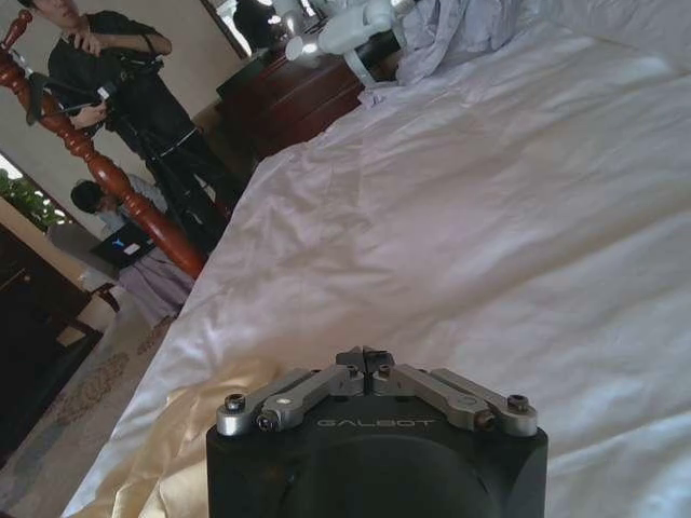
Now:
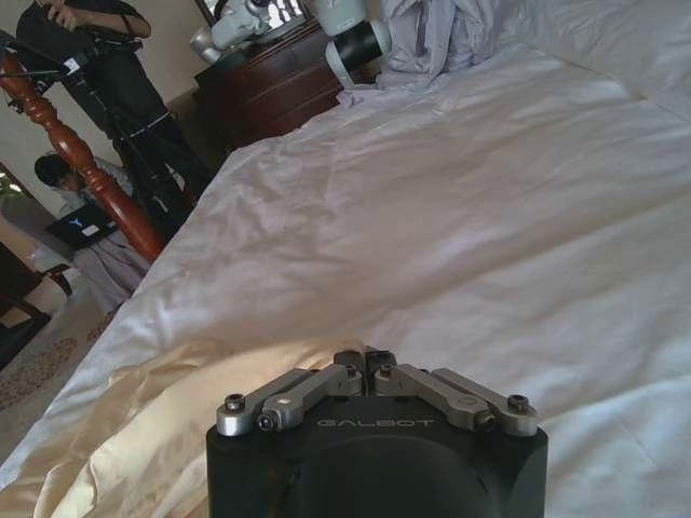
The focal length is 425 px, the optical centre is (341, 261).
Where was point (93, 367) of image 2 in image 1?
[150, 389]
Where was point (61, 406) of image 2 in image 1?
[125, 429]
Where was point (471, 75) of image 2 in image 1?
[496, 61]
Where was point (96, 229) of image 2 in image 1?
[137, 247]
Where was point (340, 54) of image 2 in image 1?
[357, 51]
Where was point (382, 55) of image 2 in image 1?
[400, 49]
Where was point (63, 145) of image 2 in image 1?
[101, 174]
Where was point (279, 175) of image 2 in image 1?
[309, 183]
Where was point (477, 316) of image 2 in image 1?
[530, 324]
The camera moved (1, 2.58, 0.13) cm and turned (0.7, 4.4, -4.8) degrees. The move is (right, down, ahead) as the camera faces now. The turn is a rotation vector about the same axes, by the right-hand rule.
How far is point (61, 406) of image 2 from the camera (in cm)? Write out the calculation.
In image 1: (125, 429)
Lens distortion: small
Corrected for the turn = (125, 429) rotated by (-0.7, -4.4, 4.8) degrees = (67, 422)
Disparity in y = 422 - 406 = 16 px
Pixels from centre = 422 - 261 = 161 px
Depth = (focal length * move down - pixels from centre * move ahead) / disparity = (425 * 2.58 - 161 * 0.13) / 16 = (1096.5 - 20.93) / 16 = 1075.57 / 16 = 67.2 cm
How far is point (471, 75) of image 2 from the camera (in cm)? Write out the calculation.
In image 1: (496, 61)
Lens distortion: small
Corrected for the turn = (496, 61) rotated by (-0.7, -4.4, 4.8) degrees = (475, 84)
Disparity in y = 84 - 75 = 9 px, too small to triangulate
Depth by eye ≈ 108.7 cm
